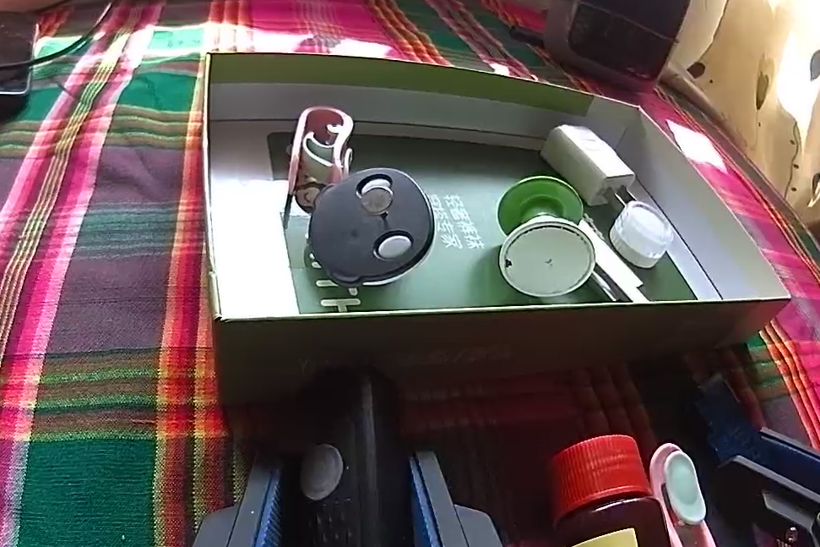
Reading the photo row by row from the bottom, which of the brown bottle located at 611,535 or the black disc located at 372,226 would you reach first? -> The brown bottle.
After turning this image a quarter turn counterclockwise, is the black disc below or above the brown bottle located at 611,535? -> Below.
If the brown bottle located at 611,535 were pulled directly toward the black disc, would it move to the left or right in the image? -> Left.
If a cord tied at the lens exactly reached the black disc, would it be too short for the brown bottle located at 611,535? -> No.
